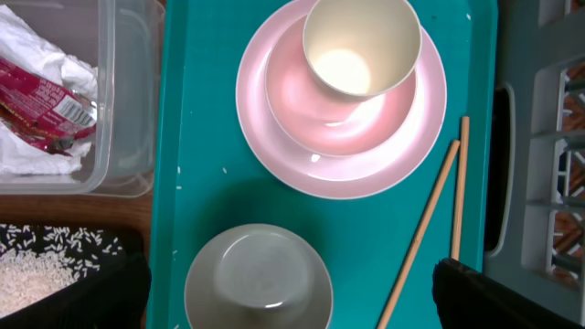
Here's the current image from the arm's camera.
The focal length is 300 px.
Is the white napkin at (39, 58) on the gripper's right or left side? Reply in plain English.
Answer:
Left!
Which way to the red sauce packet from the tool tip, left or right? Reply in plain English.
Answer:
Pretty sure it's left.
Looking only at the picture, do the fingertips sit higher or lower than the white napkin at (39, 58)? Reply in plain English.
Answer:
The fingertips are lower in the picture.
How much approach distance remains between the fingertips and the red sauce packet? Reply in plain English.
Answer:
16 cm forward.
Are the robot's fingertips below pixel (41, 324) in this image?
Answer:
No.
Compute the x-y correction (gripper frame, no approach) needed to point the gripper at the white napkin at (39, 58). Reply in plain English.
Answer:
It's 21 cm left and 4 cm up.
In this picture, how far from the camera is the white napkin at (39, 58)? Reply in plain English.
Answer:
Depth: 25 cm.
